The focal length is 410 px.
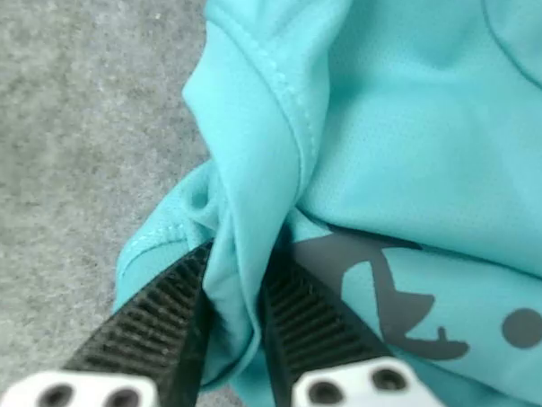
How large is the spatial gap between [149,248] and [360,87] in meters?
0.08

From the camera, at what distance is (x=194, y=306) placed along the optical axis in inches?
3.69

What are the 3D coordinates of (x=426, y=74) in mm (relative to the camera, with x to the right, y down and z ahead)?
(44, -37, 116)

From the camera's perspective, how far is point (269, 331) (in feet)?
0.31

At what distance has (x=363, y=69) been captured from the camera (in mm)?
115

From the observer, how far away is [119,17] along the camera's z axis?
0.12 meters

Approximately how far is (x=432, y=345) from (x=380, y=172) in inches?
1.94

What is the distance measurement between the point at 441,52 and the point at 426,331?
0.255ft

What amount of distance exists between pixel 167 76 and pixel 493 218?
100mm

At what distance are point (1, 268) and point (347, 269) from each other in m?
0.10

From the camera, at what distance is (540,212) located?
0.11m

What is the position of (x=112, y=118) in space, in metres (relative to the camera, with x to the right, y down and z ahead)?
(-0.047, -0.026, 0.121)

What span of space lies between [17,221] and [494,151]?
14.1 cm

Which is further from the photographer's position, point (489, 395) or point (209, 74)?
point (489, 395)

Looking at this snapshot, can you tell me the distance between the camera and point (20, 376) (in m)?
0.13

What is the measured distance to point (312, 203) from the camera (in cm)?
11.5

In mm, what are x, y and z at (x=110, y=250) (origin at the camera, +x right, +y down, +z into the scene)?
(-49, 14, 125)

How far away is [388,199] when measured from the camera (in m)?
0.11

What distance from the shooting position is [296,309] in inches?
3.75

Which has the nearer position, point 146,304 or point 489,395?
point 146,304
